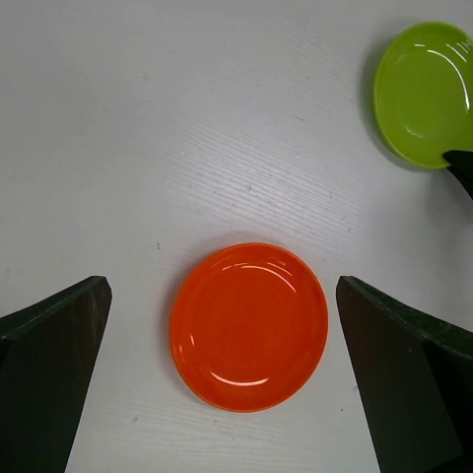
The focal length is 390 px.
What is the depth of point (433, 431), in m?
0.080
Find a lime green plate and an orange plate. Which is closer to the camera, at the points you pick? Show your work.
Lime green plate: at (434, 91), depth ≈ 42.1 cm
Orange plate: at (249, 320), depth ≈ 34.8 cm
Comparison: 34.8 < 42.1
Closer: orange plate
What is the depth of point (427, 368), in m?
0.082
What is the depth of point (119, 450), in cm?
31.7
